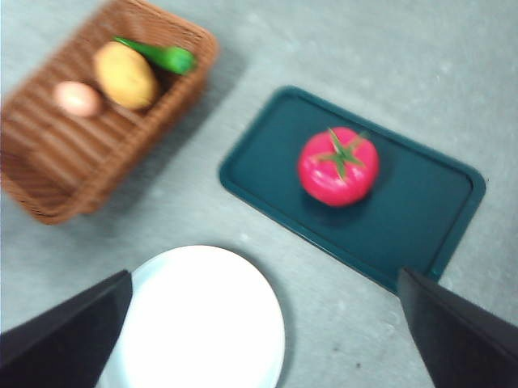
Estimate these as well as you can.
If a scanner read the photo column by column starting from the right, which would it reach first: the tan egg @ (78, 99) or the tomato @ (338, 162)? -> the tomato
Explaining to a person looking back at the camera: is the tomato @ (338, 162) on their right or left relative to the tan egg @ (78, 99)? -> left
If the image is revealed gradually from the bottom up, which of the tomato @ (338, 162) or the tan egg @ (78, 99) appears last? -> the tan egg
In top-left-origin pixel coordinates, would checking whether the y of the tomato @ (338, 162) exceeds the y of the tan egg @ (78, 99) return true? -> yes
